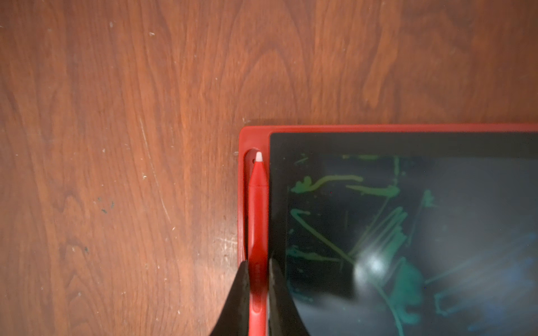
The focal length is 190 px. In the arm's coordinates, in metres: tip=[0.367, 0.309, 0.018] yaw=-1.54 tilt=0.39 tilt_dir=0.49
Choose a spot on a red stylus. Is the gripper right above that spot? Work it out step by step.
Red stylus: at (258, 184)
Where the gripper would land: (261, 273)
Offset right in the image ≈ -0.001 m
Offset up in the image ≈ 0.043 m
Image right, in the arm's axes = (cos(yaw), sin(yaw)) = (cos(-1.54), sin(-1.54)) = (0.031, -1.000)
Image up, in the arm's axes = (-sin(yaw), cos(yaw)) = (1.000, 0.031)
Move = offset right · image right + offset up · image up = -0.001 · (0.031, -1.000) + 0.043 · (1.000, 0.031) = (0.043, 0.002) m
Target = tip + move = (0.367, 0.309) + (0.043, 0.002) = (0.410, 0.311) m
Distance to move = √(0.043² + 0.002²) = 0.043 m
Lined up (within 0.02 m)? 0.043 ≥ 0.02, so no
